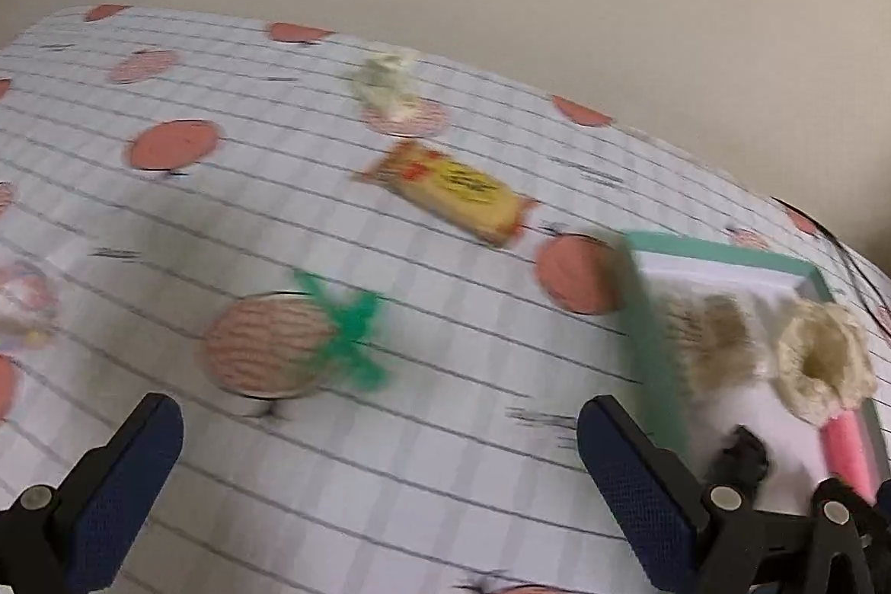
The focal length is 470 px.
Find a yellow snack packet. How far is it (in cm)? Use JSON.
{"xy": [448, 193], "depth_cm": 26.8}
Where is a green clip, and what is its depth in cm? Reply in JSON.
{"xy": [353, 340], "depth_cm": 22.5}
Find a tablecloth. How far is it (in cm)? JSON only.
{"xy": [91, 229], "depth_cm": 25.1}
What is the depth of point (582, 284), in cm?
26.5
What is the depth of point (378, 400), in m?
0.209
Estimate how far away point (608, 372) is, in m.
0.229
